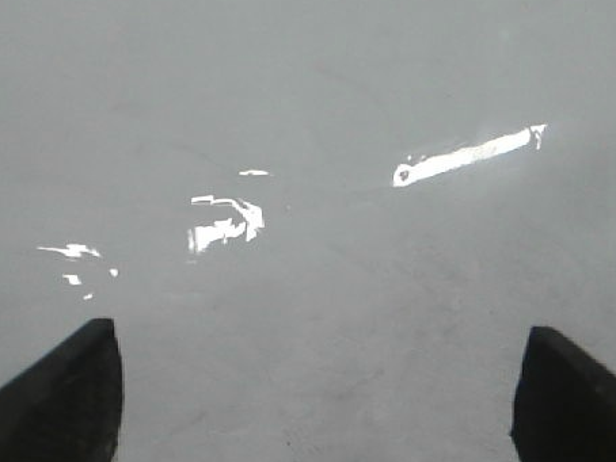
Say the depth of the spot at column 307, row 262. 18.6 cm.
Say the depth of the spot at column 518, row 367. 20.5 cm.
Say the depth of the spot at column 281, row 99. 18.1 cm.
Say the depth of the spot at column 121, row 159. 16.6 cm.
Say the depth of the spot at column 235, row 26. 17.4 cm.
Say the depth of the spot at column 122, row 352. 11.0 cm.
